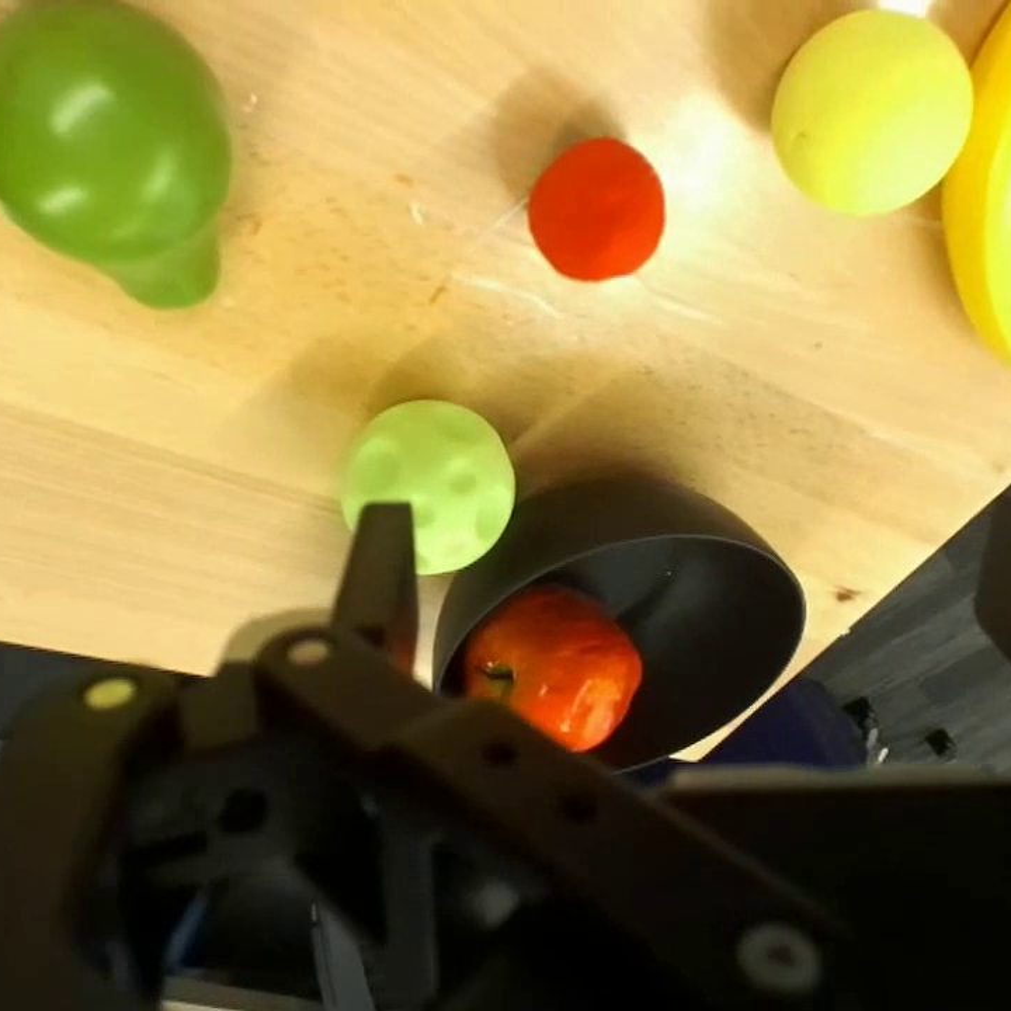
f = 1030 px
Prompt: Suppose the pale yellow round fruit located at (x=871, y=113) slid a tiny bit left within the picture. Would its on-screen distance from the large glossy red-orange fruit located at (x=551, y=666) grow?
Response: no

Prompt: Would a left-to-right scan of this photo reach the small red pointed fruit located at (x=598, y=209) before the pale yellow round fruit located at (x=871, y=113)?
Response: yes

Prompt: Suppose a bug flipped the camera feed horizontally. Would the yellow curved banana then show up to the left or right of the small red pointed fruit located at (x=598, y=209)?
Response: left

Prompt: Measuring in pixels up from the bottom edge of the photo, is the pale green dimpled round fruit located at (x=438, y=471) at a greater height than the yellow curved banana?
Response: no

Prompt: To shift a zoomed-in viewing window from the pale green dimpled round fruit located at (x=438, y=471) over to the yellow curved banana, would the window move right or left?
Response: right

